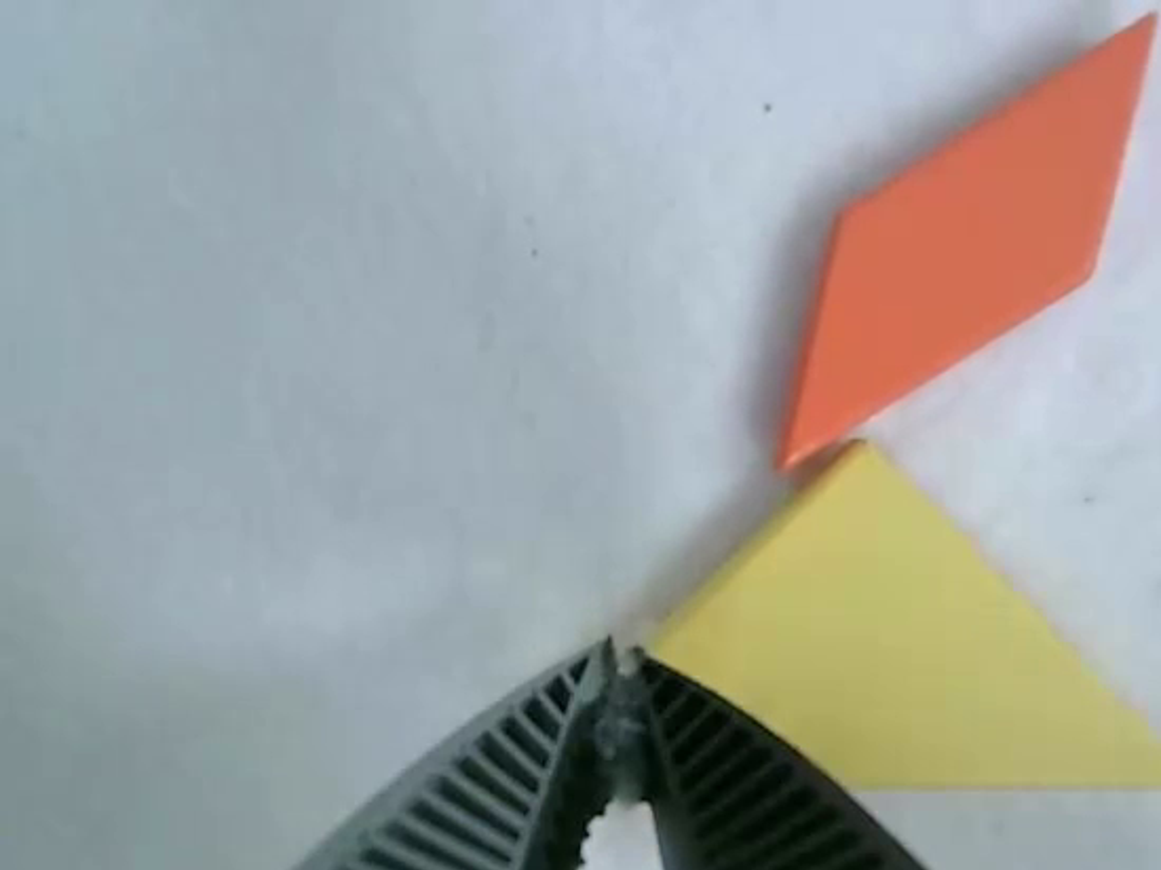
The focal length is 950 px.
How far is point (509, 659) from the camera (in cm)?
14.0
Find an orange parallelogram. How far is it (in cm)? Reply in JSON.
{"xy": [986, 231], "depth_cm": 12.4}
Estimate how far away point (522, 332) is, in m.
0.135
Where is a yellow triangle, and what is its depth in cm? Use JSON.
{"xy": [860, 628], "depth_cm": 12.9}
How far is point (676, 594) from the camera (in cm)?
13.9
